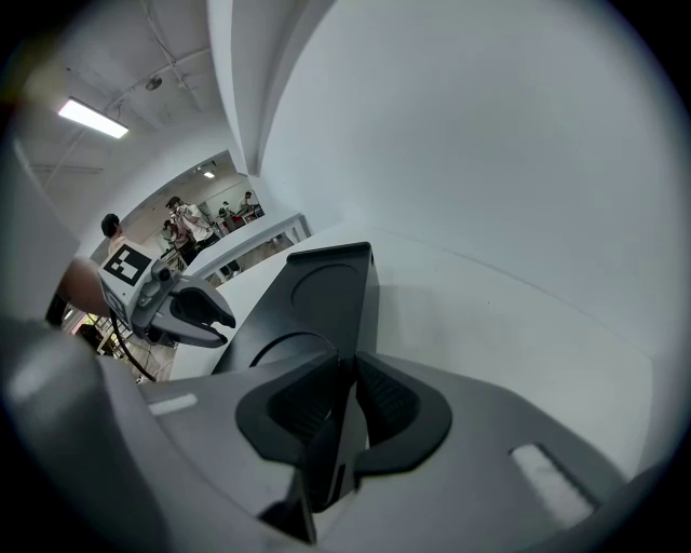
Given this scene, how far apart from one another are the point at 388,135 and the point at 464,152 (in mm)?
147

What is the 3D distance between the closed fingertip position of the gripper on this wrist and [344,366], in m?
0.02

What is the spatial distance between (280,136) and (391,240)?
33.10 inches

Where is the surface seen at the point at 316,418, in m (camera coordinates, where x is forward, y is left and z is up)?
(0.080, 0.018, -0.089)

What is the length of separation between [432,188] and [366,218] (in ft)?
0.79

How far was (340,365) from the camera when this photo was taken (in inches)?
4.38

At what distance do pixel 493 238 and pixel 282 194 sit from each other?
1576 mm

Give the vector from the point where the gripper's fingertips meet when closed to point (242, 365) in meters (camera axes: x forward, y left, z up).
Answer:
(0.013, 0.086, -0.029)

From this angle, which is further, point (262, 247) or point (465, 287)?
point (262, 247)

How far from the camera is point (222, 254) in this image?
0.79m

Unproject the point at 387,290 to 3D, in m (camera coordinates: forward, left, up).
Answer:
(0.248, -0.063, -0.025)

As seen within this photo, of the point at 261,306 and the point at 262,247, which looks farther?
the point at 262,247

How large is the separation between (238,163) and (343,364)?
3686 mm

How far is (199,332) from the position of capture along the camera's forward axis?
6.46 inches

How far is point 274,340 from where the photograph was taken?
0.13 m

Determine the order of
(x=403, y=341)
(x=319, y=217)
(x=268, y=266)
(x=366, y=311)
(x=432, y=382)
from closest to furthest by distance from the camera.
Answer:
(x=432, y=382)
(x=366, y=311)
(x=403, y=341)
(x=268, y=266)
(x=319, y=217)

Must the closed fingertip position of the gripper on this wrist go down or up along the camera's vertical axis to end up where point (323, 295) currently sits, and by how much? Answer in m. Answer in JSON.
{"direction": "up", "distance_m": 0.032}

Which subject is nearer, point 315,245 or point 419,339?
point 419,339

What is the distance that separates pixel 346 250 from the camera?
21.6cm

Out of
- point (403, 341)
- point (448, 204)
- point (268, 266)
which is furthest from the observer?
point (268, 266)

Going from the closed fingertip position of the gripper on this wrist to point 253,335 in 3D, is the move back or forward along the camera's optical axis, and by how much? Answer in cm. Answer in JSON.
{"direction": "forward", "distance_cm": 3.2}

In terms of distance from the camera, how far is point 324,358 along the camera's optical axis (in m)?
0.10

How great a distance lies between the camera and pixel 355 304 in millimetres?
142

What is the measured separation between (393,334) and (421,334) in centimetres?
3.3

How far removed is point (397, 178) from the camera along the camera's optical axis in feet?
0.94

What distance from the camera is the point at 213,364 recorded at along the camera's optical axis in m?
0.23

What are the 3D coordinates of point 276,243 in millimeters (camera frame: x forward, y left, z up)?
(2912, 1315, 573)
